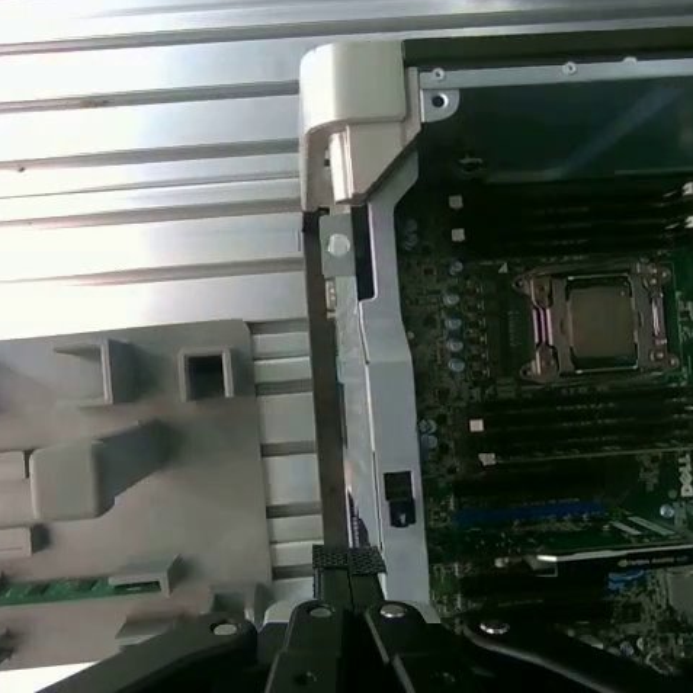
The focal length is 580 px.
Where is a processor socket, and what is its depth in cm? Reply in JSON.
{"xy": [597, 317], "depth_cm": 35.5}
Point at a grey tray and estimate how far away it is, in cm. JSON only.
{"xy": [211, 474], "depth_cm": 36.6}
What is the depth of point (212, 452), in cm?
36.7
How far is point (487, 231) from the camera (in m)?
0.361
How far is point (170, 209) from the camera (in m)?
0.377
